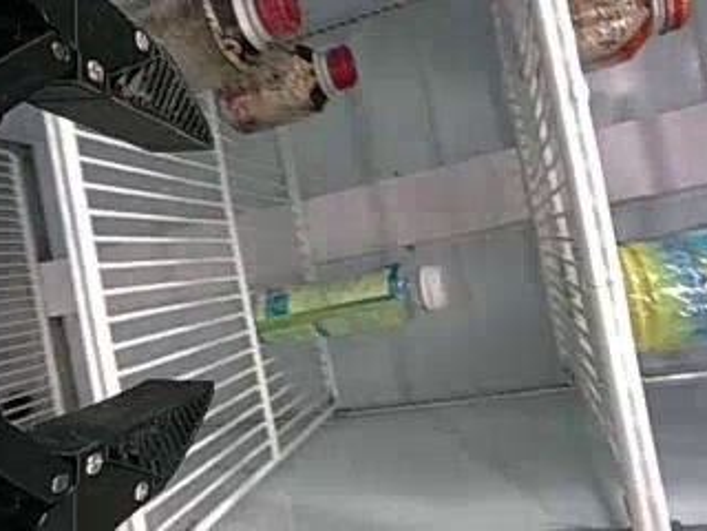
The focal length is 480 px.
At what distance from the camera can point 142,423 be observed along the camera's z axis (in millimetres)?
134

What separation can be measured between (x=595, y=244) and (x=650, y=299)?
0.068 meters

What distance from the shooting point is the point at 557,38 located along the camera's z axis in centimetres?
21.4

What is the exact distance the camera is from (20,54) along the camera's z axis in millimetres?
108

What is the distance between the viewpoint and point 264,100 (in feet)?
1.457

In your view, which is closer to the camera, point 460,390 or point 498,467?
point 498,467

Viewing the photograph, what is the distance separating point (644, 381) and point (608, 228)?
1.152ft

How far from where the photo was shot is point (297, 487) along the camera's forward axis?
406mm

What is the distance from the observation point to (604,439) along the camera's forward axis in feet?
1.230

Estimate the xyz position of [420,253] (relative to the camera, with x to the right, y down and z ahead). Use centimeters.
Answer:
(8.2, -1.5, 58.1)

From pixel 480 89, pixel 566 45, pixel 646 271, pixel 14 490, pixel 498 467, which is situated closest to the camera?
pixel 14 490

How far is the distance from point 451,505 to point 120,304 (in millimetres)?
516

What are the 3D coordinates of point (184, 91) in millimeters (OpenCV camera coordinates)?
(-60, -62, 173)

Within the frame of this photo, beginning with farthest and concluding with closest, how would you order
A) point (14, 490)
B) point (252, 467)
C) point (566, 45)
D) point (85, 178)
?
point (85, 178), point (252, 467), point (566, 45), point (14, 490)

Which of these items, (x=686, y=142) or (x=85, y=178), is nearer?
(x=686, y=142)

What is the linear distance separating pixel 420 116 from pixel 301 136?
157mm

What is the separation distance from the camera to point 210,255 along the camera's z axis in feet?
2.044

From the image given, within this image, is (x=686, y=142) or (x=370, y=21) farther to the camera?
(x=370, y=21)

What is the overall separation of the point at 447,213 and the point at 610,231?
1.157ft

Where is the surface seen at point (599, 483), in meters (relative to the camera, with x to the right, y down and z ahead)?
(0.166, 0.147, 0.314)

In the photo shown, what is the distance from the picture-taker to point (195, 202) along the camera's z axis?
658 millimetres

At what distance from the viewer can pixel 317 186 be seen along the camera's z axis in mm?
623

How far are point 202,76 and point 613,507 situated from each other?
15.19 inches
